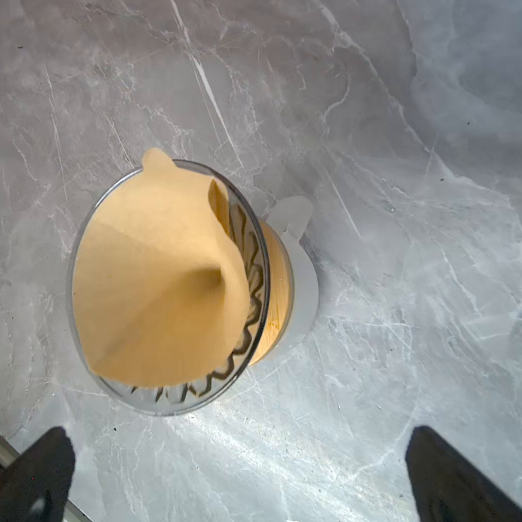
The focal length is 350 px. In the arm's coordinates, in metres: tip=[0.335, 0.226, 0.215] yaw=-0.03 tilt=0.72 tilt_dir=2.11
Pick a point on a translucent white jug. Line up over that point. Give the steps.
Translucent white jug: pixel (305, 291)
Where the gripper would land: (347, 343)
Offset right in the image ≈ -0.027 m
Offset up in the image ≈ 0.039 m
Image right, in the arm's axes = (cos(yaw), sin(yaw)) = (cos(-0.03), sin(-0.03)) = (1.000, -0.030)
Image up, in the arm's axes = (-sin(yaw), cos(yaw)) = (0.030, 1.000)
Move = offset right × image right + offset up × image up = -0.027 × (1.000, -0.030) + 0.039 × (0.030, 1.000) = (-0.026, 0.040) m
New position = tip + move = (0.335, 0.226) + (-0.026, 0.040) = (0.309, 0.266) m
Length of the move = √((-0.026)² + 0.040²) = 0.048 m
Lined up already (within 0.02 m)? 0.048 ≥ 0.02, so no
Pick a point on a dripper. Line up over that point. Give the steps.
Dripper: pixel (232, 370)
Where the gripper would land: (347, 343)
Offset right in the image ≈ -0.023 m
Offset up in the image ≈ 0.008 m (measured parallel to the ground, though from here the point appears below the landing spot)
Image right, in the arm's axes = (cos(yaw), sin(yaw)) = (cos(-0.03), sin(-0.03)) = (1.000, -0.030)
Image up, in the arm's axes = (-sin(yaw), cos(yaw)) = (0.030, 1.000)
Move = offset right × image right + offset up × image up = -0.023 × (1.000, -0.030) + 0.008 × (0.030, 1.000) = (-0.023, 0.009) m
New position = tip + move = (0.335, 0.226) + (-0.023, 0.009) = (0.312, 0.235) m
Length of the move = √((-0.023)² + 0.009²) = 0.025 m
Lined up already (within 0.02 m)? 0.025 ≥ 0.02, so no
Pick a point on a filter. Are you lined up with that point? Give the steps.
Filter: pixel (157, 269)
Where the gripper would land: (347, 343)
Offset right in the image ≈ -0.090 m
Offset up in the image ≈ 0.051 m
Image right, in the arm's axes = (cos(yaw), sin(yaw)) = (cos(-0.03), sin(-0.03)) = (1.000, -0.030)
Image up, in the arm's axes = (-sin(yaw), cos(yaw)) = (0.030, 1.000)
Move = offset right × image right + offset up × image up = -0.090 × (1.000, -0.030) + 0.051 × (0.030, 1.000) = (-0.088, 0.054) m
New position = tip + move = (0.335, 0.226) + (-0.088, 0.054) = (0.247, 0.280) m
Length of the move = √((-0.088)² + 0.054²) = 0.103 m
Lined up (within 0.02 m)? 0.103 ≥ 0.02, so no
